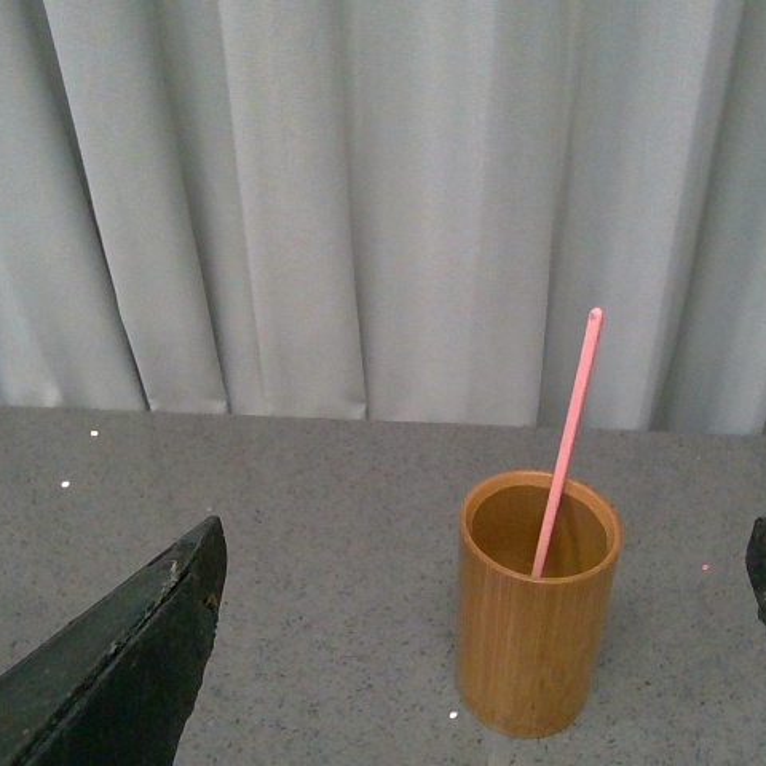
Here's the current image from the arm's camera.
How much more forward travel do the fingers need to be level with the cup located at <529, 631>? 13.5 centimeters
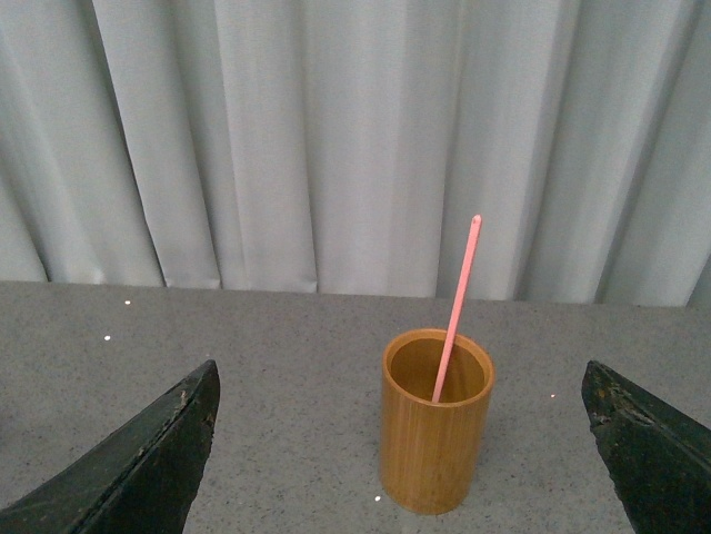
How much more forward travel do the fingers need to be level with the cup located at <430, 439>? 13.5 centimeters
